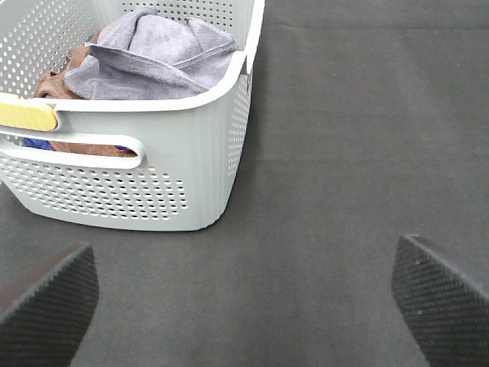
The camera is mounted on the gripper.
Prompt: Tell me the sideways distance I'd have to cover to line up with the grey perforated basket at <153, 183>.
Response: It comes to 0.075 metres to the left.

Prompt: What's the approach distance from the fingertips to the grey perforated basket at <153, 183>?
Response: Looks like 0.201 metres.

